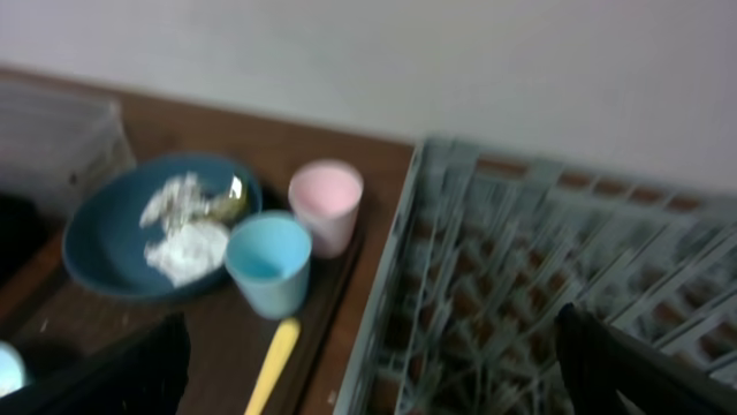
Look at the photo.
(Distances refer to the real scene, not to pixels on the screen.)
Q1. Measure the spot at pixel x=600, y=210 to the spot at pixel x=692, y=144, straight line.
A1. roughly 0.182 m

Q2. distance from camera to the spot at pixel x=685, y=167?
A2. roughly 0.506 m

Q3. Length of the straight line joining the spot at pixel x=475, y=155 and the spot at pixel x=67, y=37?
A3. roughly 0.695 m

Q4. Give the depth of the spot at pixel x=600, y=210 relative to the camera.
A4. roughly 0.432 m

